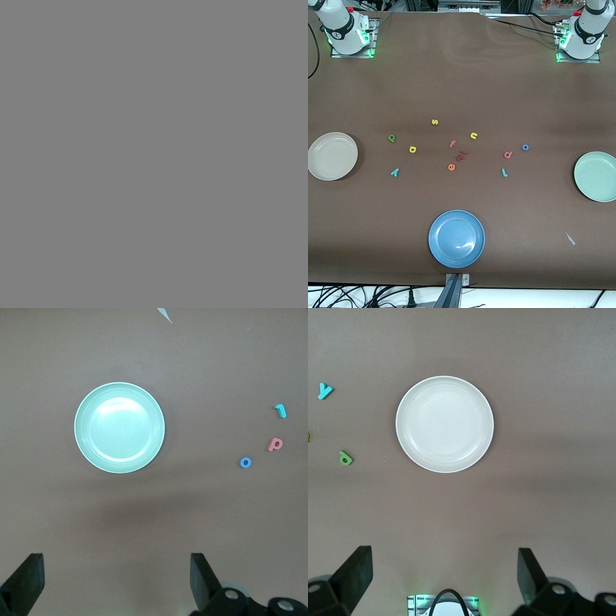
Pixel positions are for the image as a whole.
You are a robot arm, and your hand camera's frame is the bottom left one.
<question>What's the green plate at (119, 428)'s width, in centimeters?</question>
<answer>19.8 centimeters, roughly.</answer>
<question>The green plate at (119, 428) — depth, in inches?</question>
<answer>Approximately 22.0 inches.</answer>
